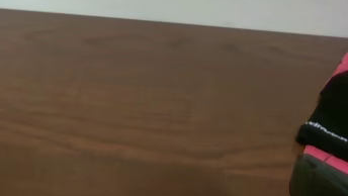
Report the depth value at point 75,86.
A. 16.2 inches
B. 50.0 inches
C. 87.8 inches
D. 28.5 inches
A
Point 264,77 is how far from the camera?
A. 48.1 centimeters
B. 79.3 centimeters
A
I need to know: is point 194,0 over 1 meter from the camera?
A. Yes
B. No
B
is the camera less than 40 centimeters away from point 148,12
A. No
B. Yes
A
